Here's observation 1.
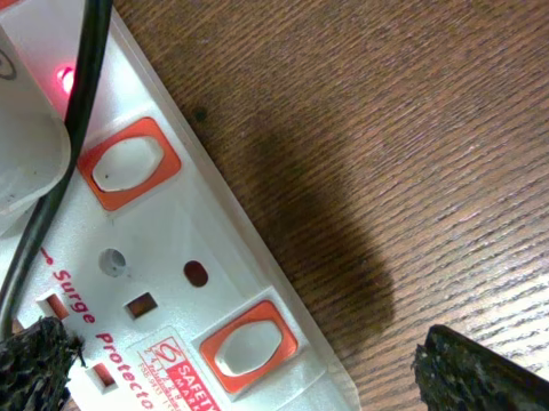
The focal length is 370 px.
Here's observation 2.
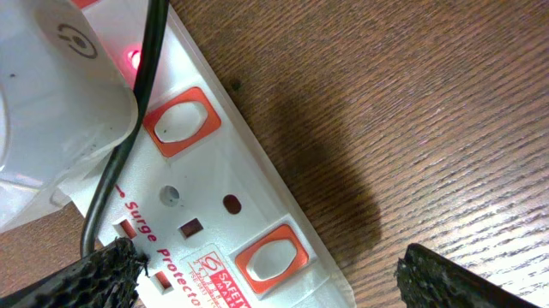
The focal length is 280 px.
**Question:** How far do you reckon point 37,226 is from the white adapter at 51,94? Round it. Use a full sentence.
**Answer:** The 3D distance between point 37,226 and the white adapter at 51,94 comes to 12 centimetres.

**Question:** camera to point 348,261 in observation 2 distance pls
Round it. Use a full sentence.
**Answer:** Point 348,261 in observation 2 is at a depth of 11 centimetres.

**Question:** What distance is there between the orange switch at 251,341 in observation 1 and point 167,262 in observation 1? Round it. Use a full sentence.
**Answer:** Going straight from the orange switch at 251,341 in observation 1 to point 167,262 in observation 1 covers 3 centimetres.

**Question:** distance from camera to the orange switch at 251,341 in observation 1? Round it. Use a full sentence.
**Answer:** The distance between the lens and the orange switch at 251,341 in observation 1 is 9 centimetres.

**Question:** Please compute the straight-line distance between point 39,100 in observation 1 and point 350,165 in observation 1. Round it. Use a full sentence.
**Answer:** A string stretched from point 39,100 in observation 1 to point 350,165 in observation 1 would measure 8 centimetres.

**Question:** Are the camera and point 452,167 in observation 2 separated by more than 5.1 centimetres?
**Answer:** Yes

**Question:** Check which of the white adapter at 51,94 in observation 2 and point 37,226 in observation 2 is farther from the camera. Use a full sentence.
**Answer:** Between the white adapter at 51,94 in observation 2 and point 37,226 in observation 2, the more distant from the lens is point 37,226 in observation 2.

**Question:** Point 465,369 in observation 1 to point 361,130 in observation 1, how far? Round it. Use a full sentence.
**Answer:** The real-world distance between point 465,369 in observation 1 and point 361,130 in observation 1 is approximately 6 centimetres.

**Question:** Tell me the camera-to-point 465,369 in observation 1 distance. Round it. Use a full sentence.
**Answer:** Relative to the camera, point 465,369 in observation 1 sits at a depth of 8 centimetres.

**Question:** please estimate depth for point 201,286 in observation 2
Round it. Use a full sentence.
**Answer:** The estimated depth of point 201,286 in observation 2 from the camera is 10 centimetres.

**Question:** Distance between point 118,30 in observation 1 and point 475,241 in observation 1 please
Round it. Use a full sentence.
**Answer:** The direct distance between point 118,30 in observation 1 and point 475,241 in observation 1 works out to 11 centimetres.

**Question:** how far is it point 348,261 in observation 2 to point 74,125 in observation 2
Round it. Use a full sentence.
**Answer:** The actual distance between point 348,261 in observation 2 and point 74,125 in observation 2 is close to 10 centimetres.

